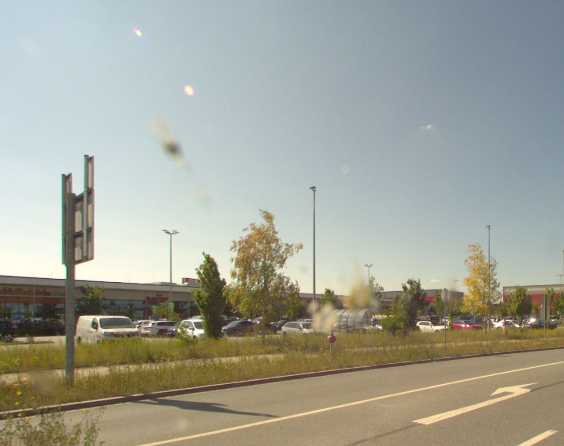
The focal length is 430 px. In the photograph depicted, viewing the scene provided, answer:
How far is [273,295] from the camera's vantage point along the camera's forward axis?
21.8 m

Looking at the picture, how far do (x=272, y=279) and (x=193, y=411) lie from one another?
13111 millimetres

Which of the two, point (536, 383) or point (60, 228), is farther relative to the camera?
point (60, 228)

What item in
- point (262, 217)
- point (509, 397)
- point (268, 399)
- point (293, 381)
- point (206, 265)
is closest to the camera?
point (509, 397)

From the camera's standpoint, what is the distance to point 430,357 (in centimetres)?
1468

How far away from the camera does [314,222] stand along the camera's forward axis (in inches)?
1196

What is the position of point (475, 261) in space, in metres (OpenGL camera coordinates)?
(14.14, -2.47, -29.77)

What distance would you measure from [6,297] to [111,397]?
56.7 m

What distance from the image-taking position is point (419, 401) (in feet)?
22.7

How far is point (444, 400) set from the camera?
22.3 ft

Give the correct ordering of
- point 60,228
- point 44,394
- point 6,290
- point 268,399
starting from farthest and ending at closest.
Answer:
point 6,290
point 60,228
point 44,394
point 268,399

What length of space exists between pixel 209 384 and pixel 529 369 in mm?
8372

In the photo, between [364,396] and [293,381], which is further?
[293,381]

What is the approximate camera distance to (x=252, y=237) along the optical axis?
66.9 ft

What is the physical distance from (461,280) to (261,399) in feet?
83.4

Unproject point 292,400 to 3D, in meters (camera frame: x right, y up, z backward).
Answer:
(0.17, -3.15, -7.66)

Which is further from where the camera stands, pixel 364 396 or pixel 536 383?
pixel 536 383

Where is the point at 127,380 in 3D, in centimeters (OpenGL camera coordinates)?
(-328, -337, -995)

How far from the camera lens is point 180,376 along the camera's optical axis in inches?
410

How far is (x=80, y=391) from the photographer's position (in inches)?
345

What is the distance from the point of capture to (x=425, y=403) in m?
6.65

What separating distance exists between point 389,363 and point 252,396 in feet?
20.4

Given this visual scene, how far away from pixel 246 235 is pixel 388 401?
1438 centimetres
